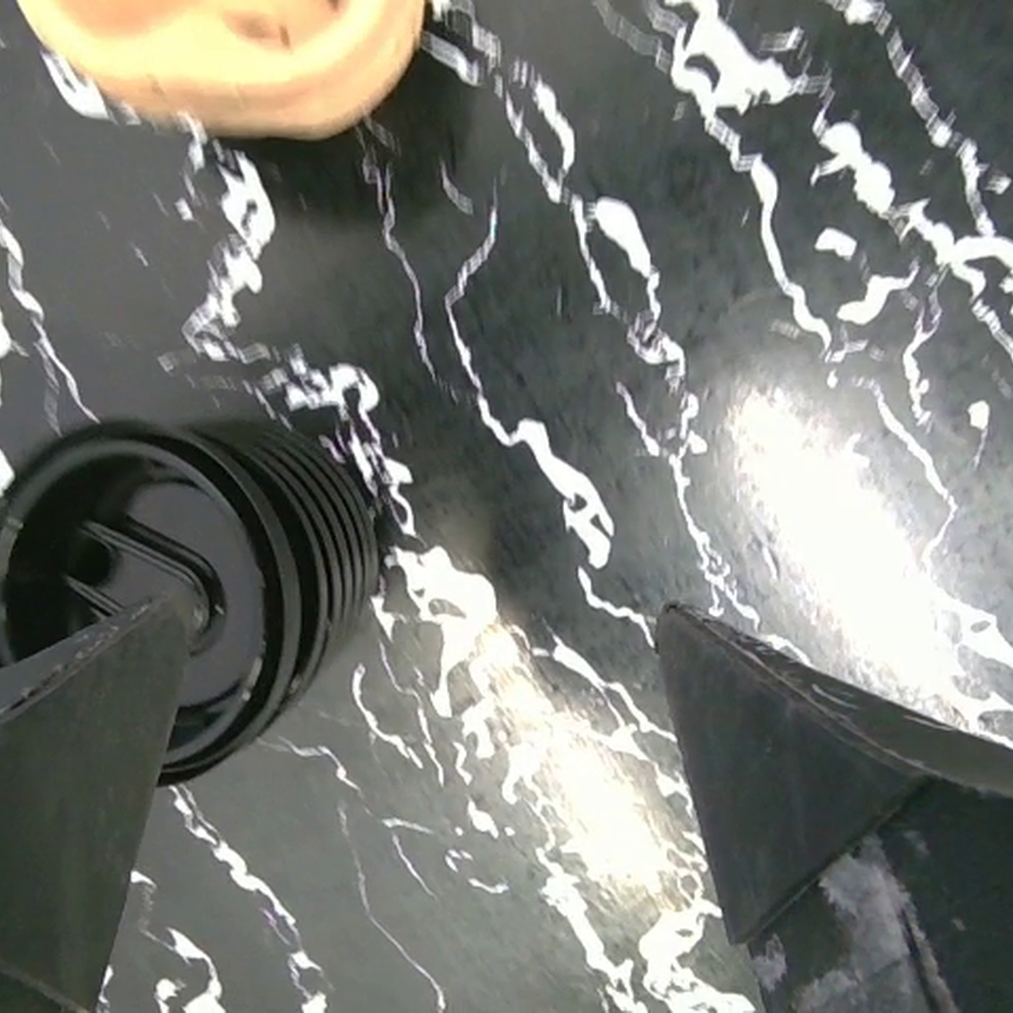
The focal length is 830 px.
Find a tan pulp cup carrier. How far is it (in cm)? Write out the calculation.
Location: (273, 68)
Opposite edges: (77, 68), (404, 68)
Span in the image = 404 − 77 = 327 px
Actual span ≈ 8.6 cm
Depth = focal length × actual span ÷ span in the image = 830 × 8.6 ÷ 327 = 21.8 cm
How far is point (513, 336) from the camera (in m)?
0.27
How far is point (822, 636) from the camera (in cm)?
26.3
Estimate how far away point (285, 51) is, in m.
0.20
